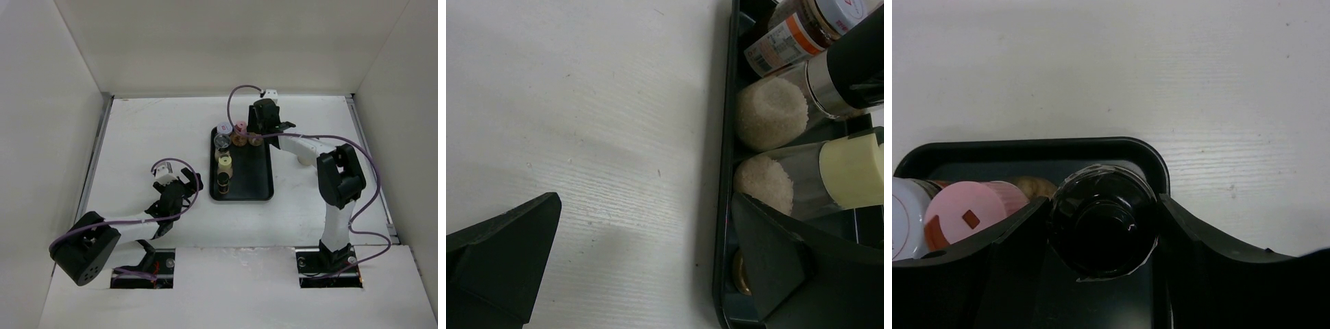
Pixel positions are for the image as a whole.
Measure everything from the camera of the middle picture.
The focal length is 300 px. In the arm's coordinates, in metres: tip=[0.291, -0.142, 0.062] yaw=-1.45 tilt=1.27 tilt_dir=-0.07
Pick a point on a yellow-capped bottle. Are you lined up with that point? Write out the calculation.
Yellow-capped bottle: at (859, 169)
Spot straight below the gripper: (605, 214)
Offset right in the image ≈ 0.117 m
Offset up in the image ≈ 0.022 m
Image right, in the arm's axes = (cos(yaw), sin(yaw)) = (cos(-1.45), sin(-1.45)) = (0.121, -0.993)
Image up, in the arm's axes = (-sin(yaw), cos(yaw)) = (0.993, 0.121)
Move = offset right × image right + offset up × image up = 0.117 × (0.121, -0.993) + 0.022 × (0.993, 0.121) = (0.036, -0.114) m
New position = tip + move = (0.291, -0.142) + (0.036, -0.114) = (0.327, -0.256) m
Distance to move = √(0.036² + (-0.114)²) = 0.120 m
Lined up (within 0.02 m)? 0.120 ≥ 0.02, so no
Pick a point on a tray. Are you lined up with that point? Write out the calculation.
Tray: at (724, 229)
Spot straight below the gripper: (605, 214)
Offset right in the image ≈ 0.082 m
Offset up in the image ≈ -0.007 m
Image right, in the arm's axes = (cos(yaw), sin(yaw)) = (cos(-1.45), sin(-1.45)) = (0.121, -0.993)
Image up, in the arm's axes = (-sin(yaw), cos(yaw)) = (0.993, 0.121)
Move = offset right × image right + offset up × image up = 0.082 × (0.121, -0.993) + (-0.007) × (0.993, 0.121) = (0.003, -0.082) m
New position = tip + move = (0.291, -0.142) + (0.003, -0.082) = (0.294, -0.224) m
Distance to move = √(0.003² + (-0.082)²) = 0.082 m
Lined up (within 0.02 m)? 0.082 ≥ 0.02, so no
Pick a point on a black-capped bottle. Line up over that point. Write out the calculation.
Black-capped bottle: at (863, 60)
Spot straight below the gripper: (605, 214)
Offset right in the image ≈ 0.111 m
Offset up in the image ≈ 0.085 m
Image right, in the arm's axes = (cos(yaw), sin(yaw)) = (cos(-1.45), sin(-1.45)) = (0.121, -0.993)
Image up, in the arm's axes = (-sin(yaw), cos(yaw)) = (0.993, 0.121)
Move = offset right × image right + offset up × image up = 0.111 × (0.121, -0.993) + 0.085 × (0.993, 0.121) = (0.098, -0.100) m
New position = tip + move = (0.291, -0.142) + (0.098, -0.100) = (0.389, -0.242) m
Distance to move = √(0.098² + (-0.100)²) = 0.140 m
Lined up before moving (within 0.02 m)? 0.140 ≥ 0.02, so no
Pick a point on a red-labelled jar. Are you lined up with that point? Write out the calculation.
Red-labelled jar: at (805, 19)
Spot straight below the gripper: (605, 214)
Offset right in the image ≈ 0.135 m
Offset up in the image ≈ 0.163 m
Image right, in the arm's axes = (cos(yaw), sin(yaw)) = (cos(-1.45), sin(-1.45)) = (0.121, -0.993)
Image up, in the arm's axes = (-sin(yaw), cos(yaw)) = (0.993, 0.121)
Move = offset right × image right + offset up × image up = 0.135 × (0.121, -0.993) + 0.163 × (0.993, 0.121) = (0.178, -0.114) m
New position = tip + move = (0.291, -0.142) + (0.178, -0.114) = (0.469, -0.256) m
Distance to move = √(0.178² + (-0.114)²) = 0.211 m
Lined up (within 0.02 m)? 0.211 ≥ 0.02, so no
